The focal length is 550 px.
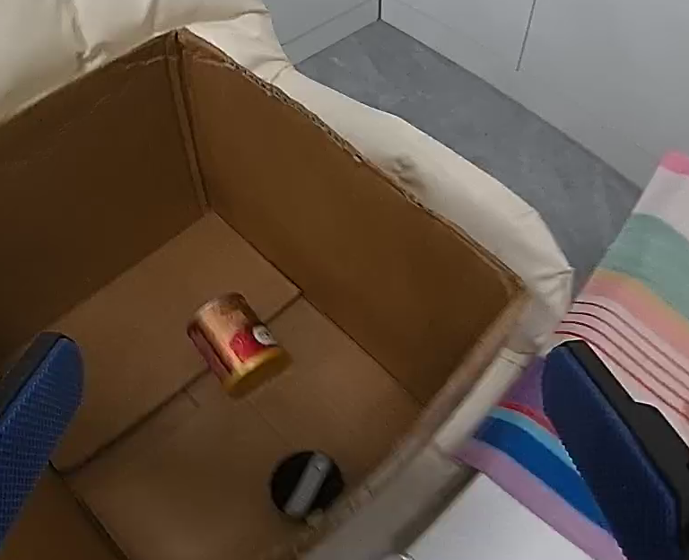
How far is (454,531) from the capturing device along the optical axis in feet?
1.167

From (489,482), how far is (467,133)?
0.910m

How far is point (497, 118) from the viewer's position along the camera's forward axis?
1.164 m

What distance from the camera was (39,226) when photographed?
37.5 centimetres

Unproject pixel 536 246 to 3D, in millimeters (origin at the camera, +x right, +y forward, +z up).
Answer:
(144, 397, 22)

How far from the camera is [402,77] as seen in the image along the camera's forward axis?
122.7 centimetres

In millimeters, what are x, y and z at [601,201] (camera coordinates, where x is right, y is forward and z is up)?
(535, 1055, 144)

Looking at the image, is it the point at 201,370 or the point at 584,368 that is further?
the point at 201,370

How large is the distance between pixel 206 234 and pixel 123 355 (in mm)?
141

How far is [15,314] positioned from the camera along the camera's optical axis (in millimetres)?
413

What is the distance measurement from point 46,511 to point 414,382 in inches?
11.09

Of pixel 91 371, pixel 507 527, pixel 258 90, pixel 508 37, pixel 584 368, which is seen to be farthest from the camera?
pixel 508 37

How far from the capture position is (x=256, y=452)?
0.416 m

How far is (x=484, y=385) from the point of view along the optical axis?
1.500 feet

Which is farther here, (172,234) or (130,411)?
(172,234)

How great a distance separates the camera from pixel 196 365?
44.6 centimetres

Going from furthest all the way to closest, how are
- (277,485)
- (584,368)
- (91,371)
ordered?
(91,371)
(277,485)
(584,368)

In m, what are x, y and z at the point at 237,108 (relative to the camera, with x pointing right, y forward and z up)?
(-0.072, 0.356, 0.115)

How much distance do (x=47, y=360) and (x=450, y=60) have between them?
1.321 meters

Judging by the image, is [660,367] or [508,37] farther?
[508,37]

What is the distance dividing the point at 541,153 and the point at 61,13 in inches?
38.86

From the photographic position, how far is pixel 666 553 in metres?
0.068

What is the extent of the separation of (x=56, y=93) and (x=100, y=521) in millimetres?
320
